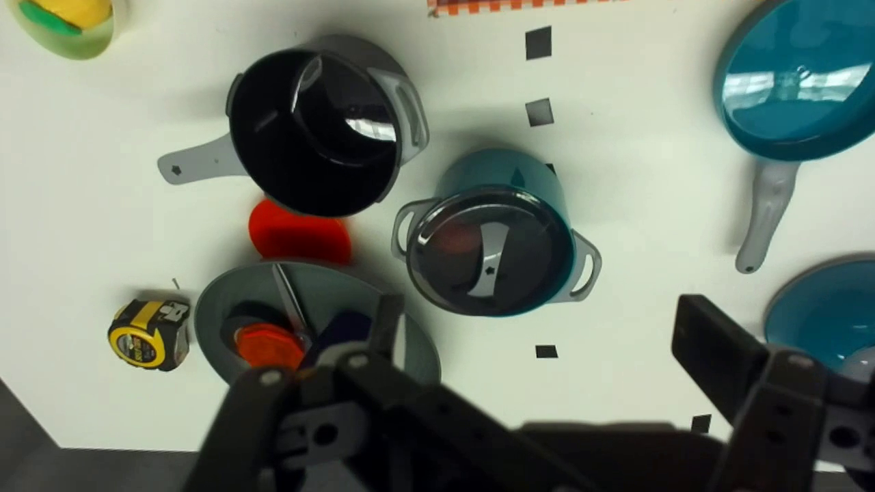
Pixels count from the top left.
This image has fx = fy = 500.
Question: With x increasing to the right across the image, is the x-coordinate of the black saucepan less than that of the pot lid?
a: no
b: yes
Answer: b

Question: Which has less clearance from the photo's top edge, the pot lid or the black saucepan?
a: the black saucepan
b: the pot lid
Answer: a

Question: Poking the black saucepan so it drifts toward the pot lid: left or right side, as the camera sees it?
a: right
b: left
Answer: b

